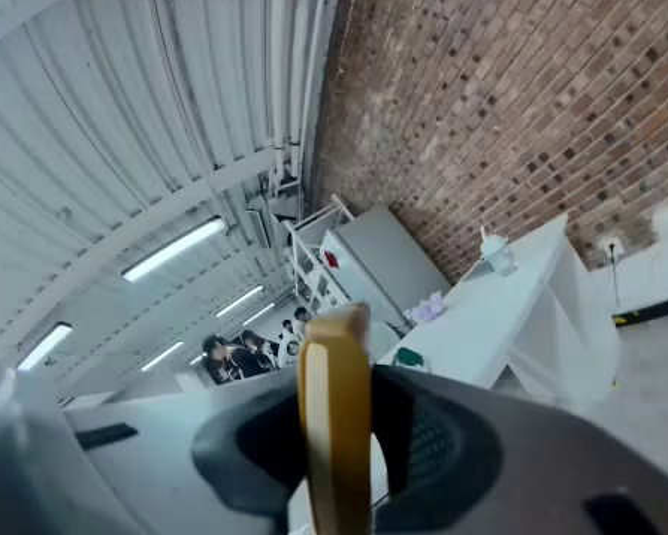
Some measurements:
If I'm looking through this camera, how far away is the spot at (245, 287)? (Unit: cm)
around 480.3 cm
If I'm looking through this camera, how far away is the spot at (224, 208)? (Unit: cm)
around 271.1 cm
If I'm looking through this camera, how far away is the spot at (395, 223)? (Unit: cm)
around 169.8 cm
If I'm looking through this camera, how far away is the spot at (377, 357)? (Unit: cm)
around 164.7 cm
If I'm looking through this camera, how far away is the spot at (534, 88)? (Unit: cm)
around 56.4 cm
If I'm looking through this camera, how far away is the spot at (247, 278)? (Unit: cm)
around 468.3 cm
